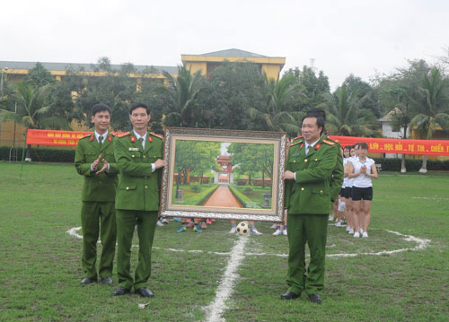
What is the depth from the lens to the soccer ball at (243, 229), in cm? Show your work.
Edges: (242, 221), (242, 235)
True span across the view ≈ 29.5 cm
Span in pixels = 235 - 221 = 14 px
Focal length ≈ 470 px
Distance from the camera = focal length * true span / span in pixels = 470 * 29.5 / 14 = 990.4 cm
